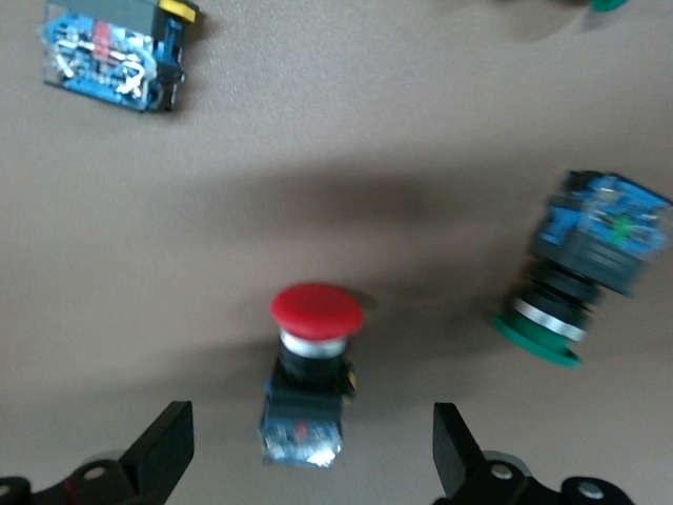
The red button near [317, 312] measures 3.8 cm across.
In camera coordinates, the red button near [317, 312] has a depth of 16.9 cm.
